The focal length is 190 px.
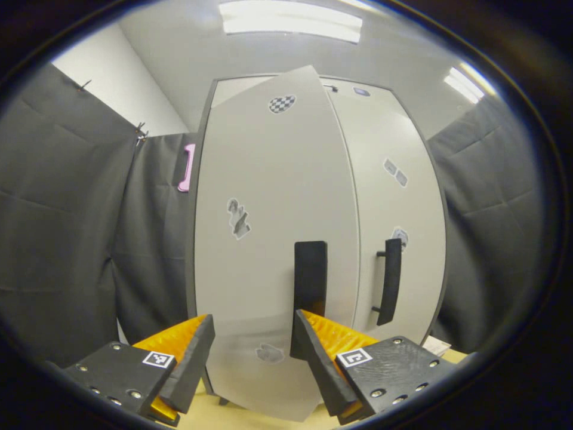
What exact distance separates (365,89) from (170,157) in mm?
1061

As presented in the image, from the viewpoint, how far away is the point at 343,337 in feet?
0.31

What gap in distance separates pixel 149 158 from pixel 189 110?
6.640 ft

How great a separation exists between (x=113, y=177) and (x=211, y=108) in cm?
82.0

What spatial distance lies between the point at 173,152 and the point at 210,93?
2.396 feet

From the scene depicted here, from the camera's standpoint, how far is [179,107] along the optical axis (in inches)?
82.53

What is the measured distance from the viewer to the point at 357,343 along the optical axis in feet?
0.28

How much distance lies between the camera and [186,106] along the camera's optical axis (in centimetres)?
210.3

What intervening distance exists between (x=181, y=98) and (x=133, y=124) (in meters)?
1.60

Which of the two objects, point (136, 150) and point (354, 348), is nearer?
point (354, 348)

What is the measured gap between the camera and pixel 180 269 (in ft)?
2.44

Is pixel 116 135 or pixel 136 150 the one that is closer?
pixel 116 135

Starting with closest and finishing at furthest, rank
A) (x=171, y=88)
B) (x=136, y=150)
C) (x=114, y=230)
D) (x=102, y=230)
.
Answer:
(x=102, y=230) → (x=114, y=230) → (x=136, y=150) → (x=171, y=88)

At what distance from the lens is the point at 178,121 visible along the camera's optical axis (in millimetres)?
2237

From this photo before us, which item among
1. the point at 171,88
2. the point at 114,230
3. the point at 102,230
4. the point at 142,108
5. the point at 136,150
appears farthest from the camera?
the point at 171,88

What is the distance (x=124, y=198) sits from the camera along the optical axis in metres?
0.77

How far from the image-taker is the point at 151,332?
60.4 centimetres

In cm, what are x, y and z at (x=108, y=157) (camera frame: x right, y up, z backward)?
(-94.8, 37.7, -65.8)

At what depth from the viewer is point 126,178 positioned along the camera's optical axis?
0.80m

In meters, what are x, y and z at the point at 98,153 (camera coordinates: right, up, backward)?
(-0.949, 0.385, -0.575)

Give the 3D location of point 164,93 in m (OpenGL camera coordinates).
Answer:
(-1.570, 1.950, -1.711)

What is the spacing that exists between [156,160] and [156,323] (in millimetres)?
1040
